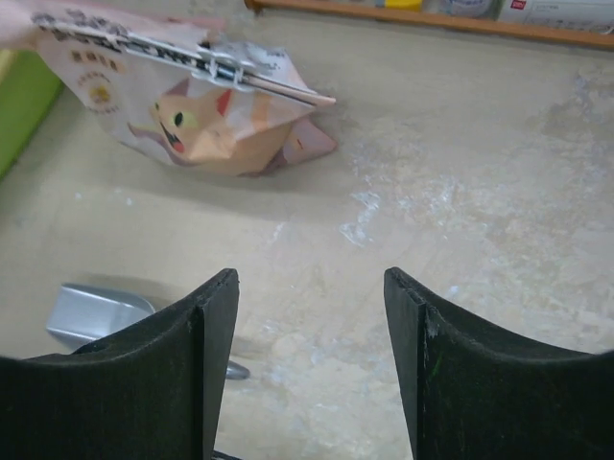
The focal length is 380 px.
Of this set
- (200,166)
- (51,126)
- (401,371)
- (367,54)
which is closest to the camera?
(401,371)

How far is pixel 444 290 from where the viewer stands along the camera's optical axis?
0.371 meters

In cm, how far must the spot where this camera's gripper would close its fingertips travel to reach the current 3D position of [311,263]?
24.9

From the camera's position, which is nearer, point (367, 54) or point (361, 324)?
point (361, 324)

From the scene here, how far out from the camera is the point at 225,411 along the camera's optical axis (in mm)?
383

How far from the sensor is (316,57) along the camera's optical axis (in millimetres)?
444

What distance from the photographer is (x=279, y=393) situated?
14.88 inches

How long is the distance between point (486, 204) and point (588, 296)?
0.125m

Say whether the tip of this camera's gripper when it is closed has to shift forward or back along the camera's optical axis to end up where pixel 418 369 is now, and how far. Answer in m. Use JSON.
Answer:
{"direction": "back", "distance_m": 0.047}

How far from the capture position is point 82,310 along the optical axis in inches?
15.79

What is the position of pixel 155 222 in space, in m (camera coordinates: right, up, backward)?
(-0.183, 0.014, -0.436)

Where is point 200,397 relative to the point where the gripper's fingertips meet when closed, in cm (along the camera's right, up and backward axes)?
(-2.9, -2.8, 4.9)

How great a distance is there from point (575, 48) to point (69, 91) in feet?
2.000

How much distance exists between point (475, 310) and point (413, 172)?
153 millimetres

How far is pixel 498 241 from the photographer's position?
37.1cm

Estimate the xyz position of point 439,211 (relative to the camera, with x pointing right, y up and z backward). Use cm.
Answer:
(13.0, 2.4, -38.7)

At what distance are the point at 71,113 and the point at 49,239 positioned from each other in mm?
167

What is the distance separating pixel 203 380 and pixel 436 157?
35.7cm

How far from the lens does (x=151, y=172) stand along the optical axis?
450mm

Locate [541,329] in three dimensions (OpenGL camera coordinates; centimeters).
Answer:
(21.5, -8.9, -35.1)

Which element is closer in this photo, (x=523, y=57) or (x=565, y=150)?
(x=565, y=150)

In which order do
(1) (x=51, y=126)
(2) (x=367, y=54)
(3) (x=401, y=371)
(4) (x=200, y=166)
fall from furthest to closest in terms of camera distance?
(1) (x=51, y=126) > (2) (x=367, y=54) > (4) (x=200, y=166) > (3) (x=401, y=371)

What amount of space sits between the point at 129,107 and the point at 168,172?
0.117 m

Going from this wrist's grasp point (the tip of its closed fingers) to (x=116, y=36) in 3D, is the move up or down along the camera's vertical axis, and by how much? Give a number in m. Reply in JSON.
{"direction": "up", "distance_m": 0.166}

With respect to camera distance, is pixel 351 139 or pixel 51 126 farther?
pixel 51 126

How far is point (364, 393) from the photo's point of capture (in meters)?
0.365

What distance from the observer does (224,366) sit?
0.127 metres
